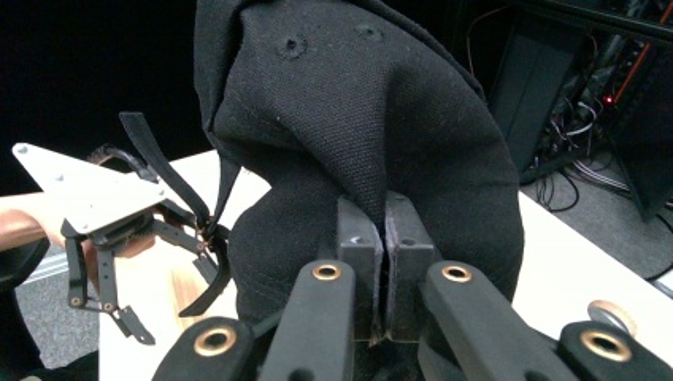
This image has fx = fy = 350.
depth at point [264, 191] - 55.7cm
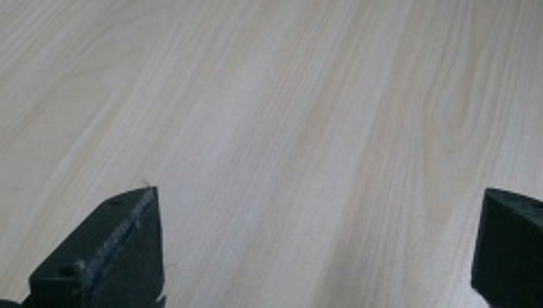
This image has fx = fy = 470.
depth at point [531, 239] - 8.3cm
